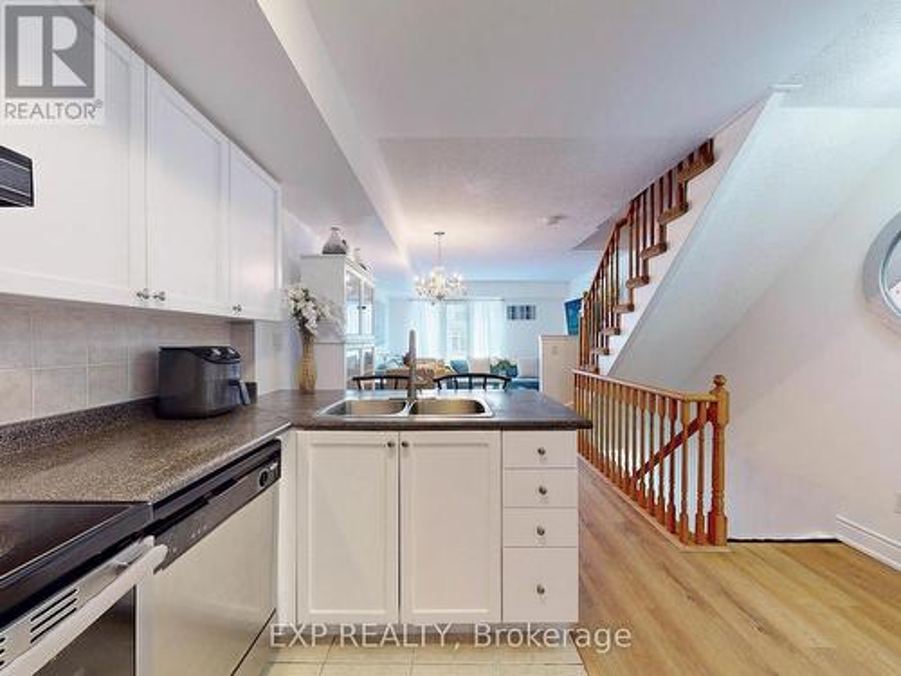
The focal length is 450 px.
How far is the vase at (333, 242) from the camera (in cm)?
322.3
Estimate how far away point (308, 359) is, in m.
2.762
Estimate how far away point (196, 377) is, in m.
1.801
